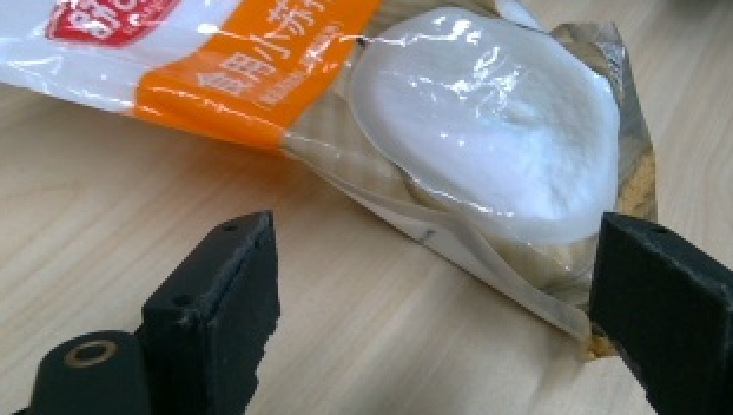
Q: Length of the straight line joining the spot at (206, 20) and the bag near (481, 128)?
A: Roughly 80 mm.
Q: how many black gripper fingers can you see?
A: there are two black gripper fingers.
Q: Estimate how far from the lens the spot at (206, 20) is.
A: Roughly 141 mm.
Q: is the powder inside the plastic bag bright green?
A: no, the powder in the bag is white.
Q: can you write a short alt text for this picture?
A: a partly clear plastic bag of white powder lies on a light wood surface in front of an open black gripper.
